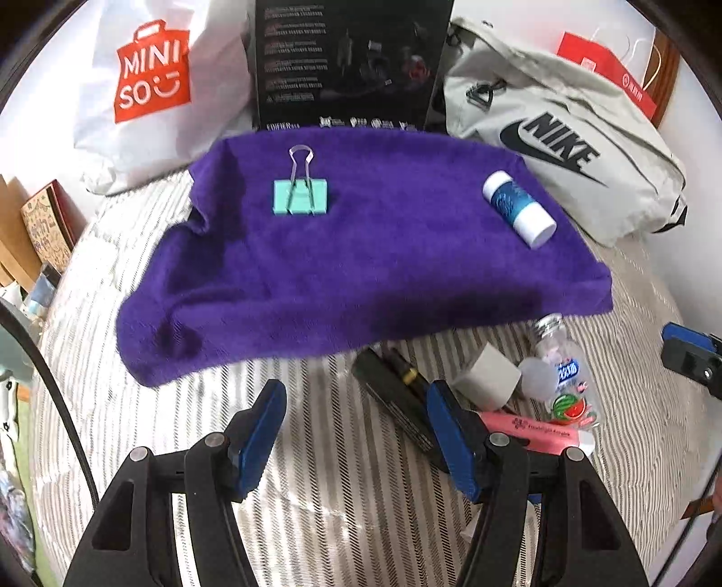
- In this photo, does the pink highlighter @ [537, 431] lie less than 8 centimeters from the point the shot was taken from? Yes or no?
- No.
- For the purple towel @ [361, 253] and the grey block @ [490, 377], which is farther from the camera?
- The purple towel.
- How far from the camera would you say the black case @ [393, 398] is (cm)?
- ~13.1 centimeters.
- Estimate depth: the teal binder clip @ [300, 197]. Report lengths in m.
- ~0.198 meters.
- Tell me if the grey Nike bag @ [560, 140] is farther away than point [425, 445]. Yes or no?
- Yes.
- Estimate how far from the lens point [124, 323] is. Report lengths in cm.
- ~10.4 centimeters.
